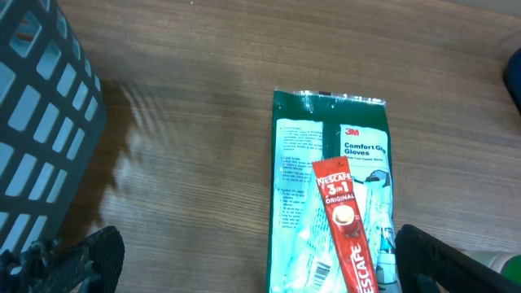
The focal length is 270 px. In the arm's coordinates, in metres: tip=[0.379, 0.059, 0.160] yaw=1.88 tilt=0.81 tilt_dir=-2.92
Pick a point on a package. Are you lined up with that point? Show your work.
Package: at (330, 125)
Spot straight below the gripper: (242, 242)
Gap right in the picture ≈ 0.090 m
Gap up in the picture ≈ 0.122 m
Picture right, in the arm's axes = (cos(yaw), sin(yaw)) = (cos(1.88), sin(1.88)) = (-0.304, 0.953)
Picture up, in the arm's axes = (-sin(yaw), cos(yaw)) = (-0.953, -0.304)
Move = gap right × picture right + gap up × picture up = 0.090 × (-0.304, 0.953) + 0.122 × (-0.953, -0.304) = (-0.144, 0.049) m
New position = tip + move = (0.379, 0.059) + (-0.144, 0.049) = (0.235, 0.108) m
Length of the move = √((-0.144)² + 0.049²) = 0.152 m
Lined up (within 0.02 m)? 0.152 ≥ 0.02, so no
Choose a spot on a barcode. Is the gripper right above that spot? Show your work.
Barcode: at (322, 268)
Spot straight below the gripper: (242, 242)
Gap right in the picture ≈ 0.066 m
Gap up in the picture ≈ -0.020 m
Picture right, in the arm's axes = (cos(yaw), sin(yaw)) = (cos(1.88), sin(1.88)) = (-0.304, 0.953)
Picture up, in the arm's axes = (-sin(yaw), cos(yaw)) = (-0.953, -0.304)
Move = gap right × picture right + gap up × picture up = 0.066 × (-0.304, 0.953) + (-0.020) × (-0.953, -0.304) = (-0.001, 0.069) m
New position = tip + move = (0.379, 0.059) + (-0.001, 0.069) = (0.378, 0.128) m
Length of the move = √((-0.001)² + 0.069²) = 0.069 m
Lined up (within 0.02 m)? 0.069 ≥ 0.02, so no
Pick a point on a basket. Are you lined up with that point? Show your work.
Basket: at (53, 111)
Spot straight below the gripper: (242, 242)
Gap right in the picture ≈ -0.138 m
Gap up in the picture ≈ 0.082 m
Picture right, in the arm's axes = (cos(yaw), sin(yaw)) = (cos(1.88), sin(1.88)) = (-0.304, 0.953)
Picture up, in the arm's axes = (-sin(yaw), cos(yaw)) = (-0.953, -0.304)
Move = gap right × picture right + gap up × picture up = -0.138 × (-0.304, 0.953) + 0.082 × (-0.953, -0.304) = (-0.036, -0.156) m
New position = tip + move = (0.379, 0.059) + (-0.036, -0.156) = (0.343, -0.097) m
Length of the move = √((-0.036)² + (-0.156)²) = 0.160 m
Lined up (within 0.02 m)? 0.160 ≥ 0.02, so no
